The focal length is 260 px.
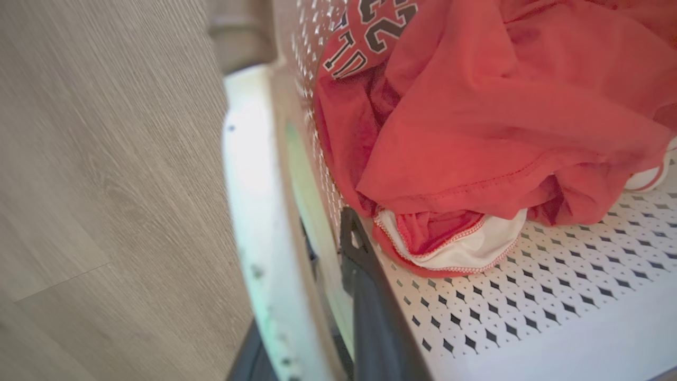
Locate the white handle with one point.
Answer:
(248,185)

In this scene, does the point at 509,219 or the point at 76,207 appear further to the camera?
the point at 76,207

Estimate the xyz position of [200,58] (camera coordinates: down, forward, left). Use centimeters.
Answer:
(-13.0, 27.2, 14.6)

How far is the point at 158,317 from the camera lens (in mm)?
380

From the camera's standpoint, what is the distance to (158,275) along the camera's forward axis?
35.4 cm

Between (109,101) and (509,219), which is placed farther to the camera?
(109,101)

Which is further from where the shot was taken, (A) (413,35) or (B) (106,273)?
(B) (106,273)

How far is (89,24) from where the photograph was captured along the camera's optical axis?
248mm

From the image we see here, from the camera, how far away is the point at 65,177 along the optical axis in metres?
0.296

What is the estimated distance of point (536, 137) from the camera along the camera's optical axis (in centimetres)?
12.3

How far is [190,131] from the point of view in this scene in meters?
0.292

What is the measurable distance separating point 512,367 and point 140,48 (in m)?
0.401

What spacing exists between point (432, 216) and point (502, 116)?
76 mm

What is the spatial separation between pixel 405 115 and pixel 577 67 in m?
0.090

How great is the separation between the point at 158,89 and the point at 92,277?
0.945 feet

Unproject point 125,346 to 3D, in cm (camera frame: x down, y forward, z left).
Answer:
(26.8, 39.6, 34.1)

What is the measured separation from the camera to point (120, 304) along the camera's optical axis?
36.6 cm

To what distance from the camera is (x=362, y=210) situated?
168mm
